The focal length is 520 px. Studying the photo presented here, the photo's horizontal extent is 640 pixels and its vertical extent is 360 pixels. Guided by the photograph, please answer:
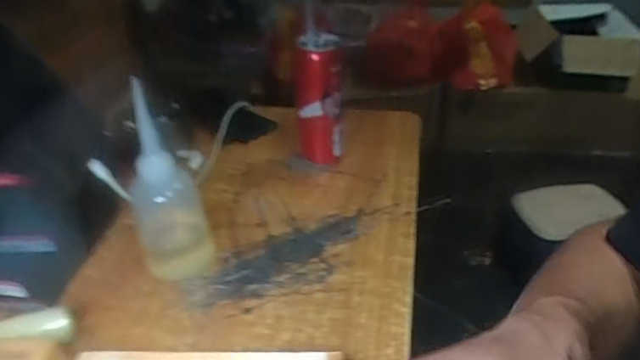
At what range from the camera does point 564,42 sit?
74.29 inches

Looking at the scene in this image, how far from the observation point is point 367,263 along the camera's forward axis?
1.612 feet

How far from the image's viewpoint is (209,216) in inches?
21.47

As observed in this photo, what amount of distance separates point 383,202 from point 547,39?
2.001m

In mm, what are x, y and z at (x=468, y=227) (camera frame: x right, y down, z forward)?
(458, 148, 1598)

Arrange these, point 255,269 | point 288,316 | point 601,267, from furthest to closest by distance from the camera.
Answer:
point 255,269, point 288,316, point 601,267

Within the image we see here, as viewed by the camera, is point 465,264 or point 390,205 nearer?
point 390,205

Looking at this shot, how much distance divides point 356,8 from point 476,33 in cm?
66.4

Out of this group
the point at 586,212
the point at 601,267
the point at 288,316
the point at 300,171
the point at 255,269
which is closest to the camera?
the point at 601,267

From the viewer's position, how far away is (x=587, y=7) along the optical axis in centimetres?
204.6

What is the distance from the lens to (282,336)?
16.77 inches

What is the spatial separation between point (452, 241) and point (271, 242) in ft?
3.773

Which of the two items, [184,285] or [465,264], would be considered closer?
[184,285]

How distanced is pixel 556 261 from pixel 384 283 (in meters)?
0.151

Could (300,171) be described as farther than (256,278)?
Yes

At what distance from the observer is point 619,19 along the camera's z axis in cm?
195.1

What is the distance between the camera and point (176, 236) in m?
0.494

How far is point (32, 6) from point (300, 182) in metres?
0.451

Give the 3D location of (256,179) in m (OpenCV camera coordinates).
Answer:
(-0.074, 0.000, 0.610)

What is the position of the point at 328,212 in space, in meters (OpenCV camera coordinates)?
(0.010, 0.035, 0.557)

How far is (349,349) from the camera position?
0.412 meters

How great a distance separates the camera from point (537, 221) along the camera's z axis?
1.461 meters

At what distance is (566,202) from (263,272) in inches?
49.28
